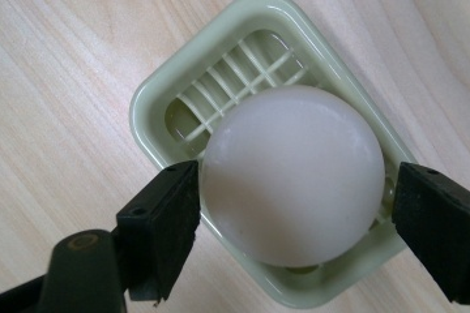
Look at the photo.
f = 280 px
[request] Tell me how wide the round white soap bar is.
A) 6.0 cm
B) 23.9 cm
C) 11.9 cm
[reply] A) 6.0 cm
[request] Which is closer to the camera if you compare the round white soap bar and the green soap dish?
A) the green soap dish
B) the round white soap bar
[reply] B) the round white soap bar
